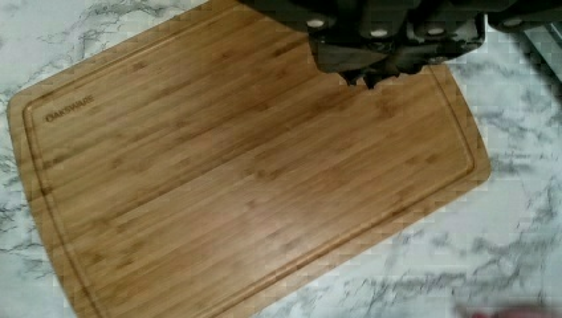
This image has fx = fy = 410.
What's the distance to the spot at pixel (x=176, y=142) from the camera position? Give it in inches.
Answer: 15.7 in
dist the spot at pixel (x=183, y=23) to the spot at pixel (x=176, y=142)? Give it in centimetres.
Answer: 12.7 cm
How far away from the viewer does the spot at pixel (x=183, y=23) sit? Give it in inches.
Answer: 16.8 in
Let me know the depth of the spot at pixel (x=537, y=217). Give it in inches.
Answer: 16.1 in
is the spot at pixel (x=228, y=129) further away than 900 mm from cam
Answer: nope
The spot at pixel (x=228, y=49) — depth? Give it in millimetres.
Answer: 420 mm
